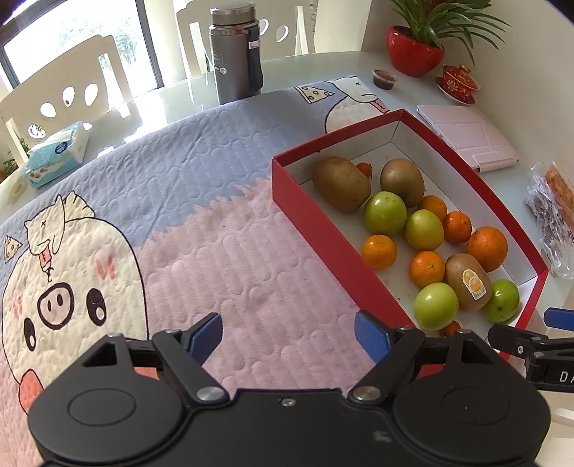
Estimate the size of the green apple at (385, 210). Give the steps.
Physical size ≈ 4.6 cm
Endpoints: (382, 234), (388, 191)
Size in pixels = √((388 - 382)² + (234 - 191)²) = 43 px
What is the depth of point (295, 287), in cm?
26.7
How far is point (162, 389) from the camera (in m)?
0.057
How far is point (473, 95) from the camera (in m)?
0.493
